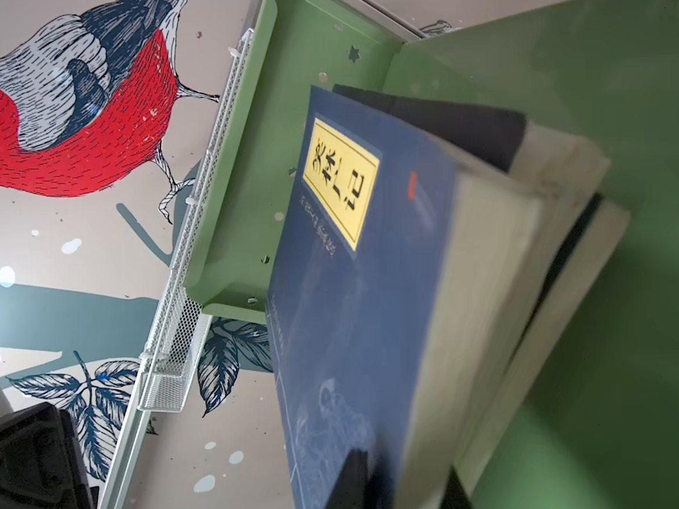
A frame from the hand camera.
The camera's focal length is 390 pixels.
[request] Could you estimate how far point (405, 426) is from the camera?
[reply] 3.2 inches.
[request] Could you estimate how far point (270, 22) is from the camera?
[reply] 9.0 inches.
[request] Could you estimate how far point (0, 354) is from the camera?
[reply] 22.7 inches.
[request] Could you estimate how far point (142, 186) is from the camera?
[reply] 22.4 inches.
